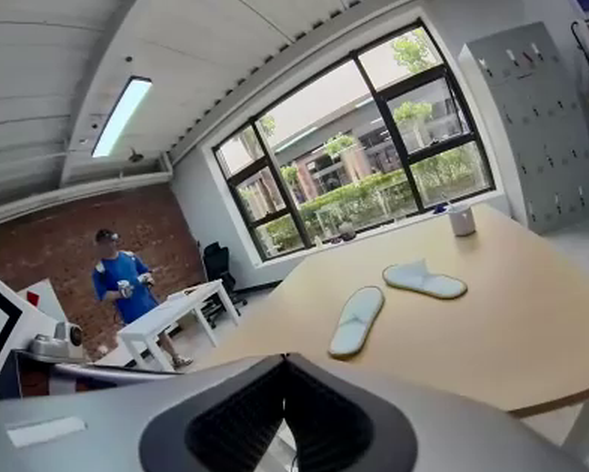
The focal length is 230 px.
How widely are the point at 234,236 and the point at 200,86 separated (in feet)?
7.07

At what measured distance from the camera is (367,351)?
1.314ft

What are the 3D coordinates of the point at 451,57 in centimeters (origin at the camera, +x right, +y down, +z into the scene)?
(157.5, -179.1, 165.5)

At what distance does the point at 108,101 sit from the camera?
1.62 m

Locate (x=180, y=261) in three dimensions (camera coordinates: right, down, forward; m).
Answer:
(-1.946, 0.429, 3.585)

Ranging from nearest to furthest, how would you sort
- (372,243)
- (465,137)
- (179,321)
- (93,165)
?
(372,243) → (465,137) → (93,165) → (179,321)

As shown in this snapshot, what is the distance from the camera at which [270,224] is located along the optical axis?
353.4 cm

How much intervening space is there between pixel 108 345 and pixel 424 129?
472.5 centimetres

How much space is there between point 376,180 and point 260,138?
67.21 inches

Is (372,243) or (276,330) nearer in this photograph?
(276,330)

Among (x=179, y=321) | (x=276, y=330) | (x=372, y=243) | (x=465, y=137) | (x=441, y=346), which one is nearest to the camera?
(x=441, y=346)

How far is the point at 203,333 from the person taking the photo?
9.216 ft

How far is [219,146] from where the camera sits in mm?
3436

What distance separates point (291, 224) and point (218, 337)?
187.8 cm

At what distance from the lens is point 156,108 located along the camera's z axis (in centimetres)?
219.1

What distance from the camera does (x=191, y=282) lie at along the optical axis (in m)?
3.64

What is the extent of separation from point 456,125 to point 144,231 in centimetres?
447.7

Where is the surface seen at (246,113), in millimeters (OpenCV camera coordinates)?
(-644, -1678, 2830)

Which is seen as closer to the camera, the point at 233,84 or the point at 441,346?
the point at 441,346

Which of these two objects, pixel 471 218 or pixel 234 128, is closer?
pixel 471 218

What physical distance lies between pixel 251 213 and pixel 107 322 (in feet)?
8.70

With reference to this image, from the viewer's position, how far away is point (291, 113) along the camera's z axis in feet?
9.38

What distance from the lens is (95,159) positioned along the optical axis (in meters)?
2.33
